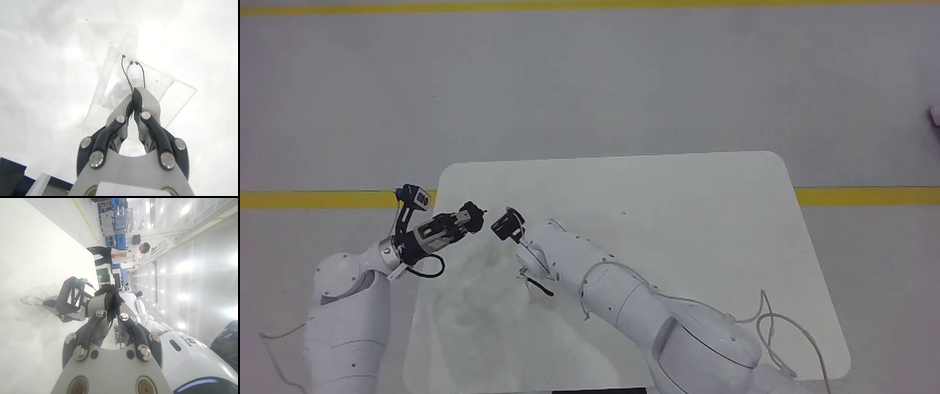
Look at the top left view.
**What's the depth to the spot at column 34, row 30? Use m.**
I'd say 0.117 m.

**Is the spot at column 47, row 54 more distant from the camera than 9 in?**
no

